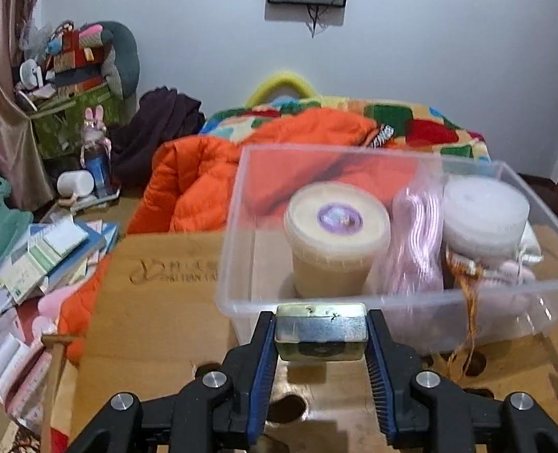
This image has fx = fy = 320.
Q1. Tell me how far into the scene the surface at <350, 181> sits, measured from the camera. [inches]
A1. Approximately 10.5 in.

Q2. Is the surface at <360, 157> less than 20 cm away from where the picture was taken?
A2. No.

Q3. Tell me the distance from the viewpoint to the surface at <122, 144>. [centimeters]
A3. Approximately 89.0 cm.

